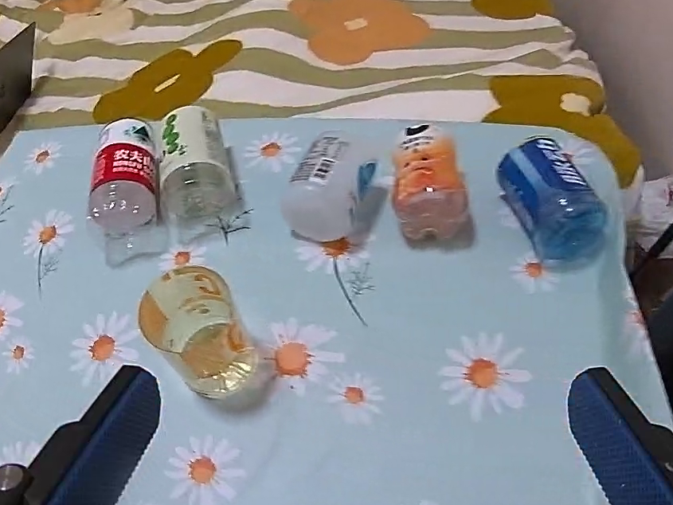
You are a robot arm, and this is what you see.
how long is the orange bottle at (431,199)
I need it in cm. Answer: 9.5 centimetres
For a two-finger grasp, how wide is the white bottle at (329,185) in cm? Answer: 5.8 centimetres
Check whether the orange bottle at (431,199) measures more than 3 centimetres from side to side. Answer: yes
